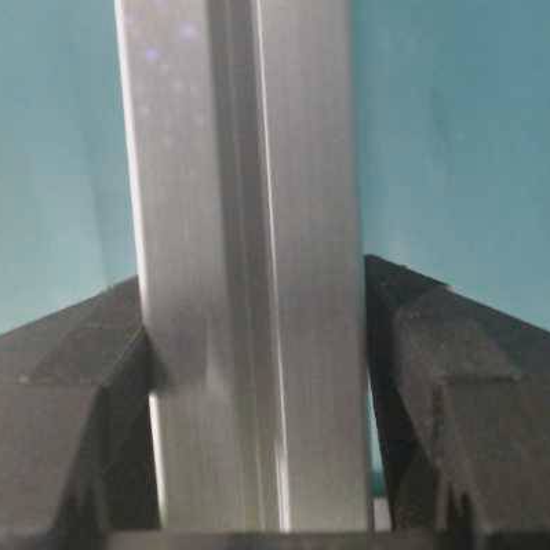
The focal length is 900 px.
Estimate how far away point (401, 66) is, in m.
0.483
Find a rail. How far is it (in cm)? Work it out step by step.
Position in the image: (237, 164)
Edge pixels: (134, 215), (357, 203)
Apparent size = √((357 − 134)² + (215 − 203)²) = 223 px
Real size ≈ 2.7 cm
Depth = focal length × real size / apparent size = 900 × 2.7 / 223 = 10.9 cm
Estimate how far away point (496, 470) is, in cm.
7.2
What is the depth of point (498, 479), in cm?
7.1
